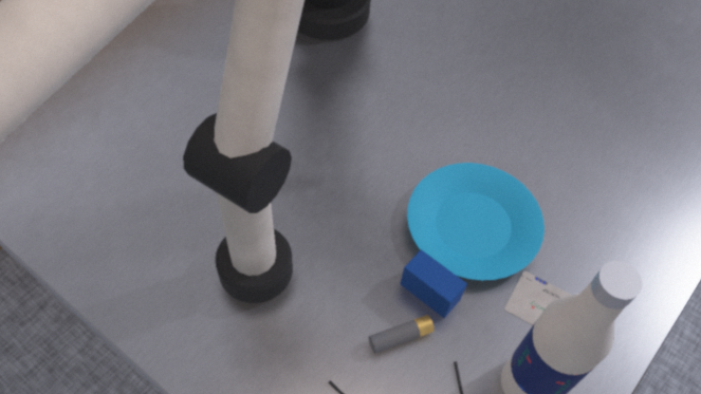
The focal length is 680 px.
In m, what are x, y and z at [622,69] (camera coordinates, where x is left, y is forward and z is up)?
(-0.360, 0.907, 0.169)

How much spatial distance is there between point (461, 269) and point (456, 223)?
0.212ft

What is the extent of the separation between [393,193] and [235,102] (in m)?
0.32

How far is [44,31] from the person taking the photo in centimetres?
31.7

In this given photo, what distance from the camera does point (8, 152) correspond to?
791 mm

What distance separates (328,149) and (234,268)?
205mm

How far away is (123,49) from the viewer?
88.8 cm

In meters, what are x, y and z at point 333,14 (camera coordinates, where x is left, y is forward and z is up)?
(0.022, 0.890, 0.238)

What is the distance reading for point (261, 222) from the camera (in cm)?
60.4

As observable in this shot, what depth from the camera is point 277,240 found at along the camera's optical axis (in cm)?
70.3

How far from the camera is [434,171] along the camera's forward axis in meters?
0.78

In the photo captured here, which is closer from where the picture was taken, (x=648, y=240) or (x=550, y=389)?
(x=550, y=389)

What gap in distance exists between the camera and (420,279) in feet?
2.23

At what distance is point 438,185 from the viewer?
0.78m

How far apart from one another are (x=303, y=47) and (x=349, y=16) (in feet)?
0.23
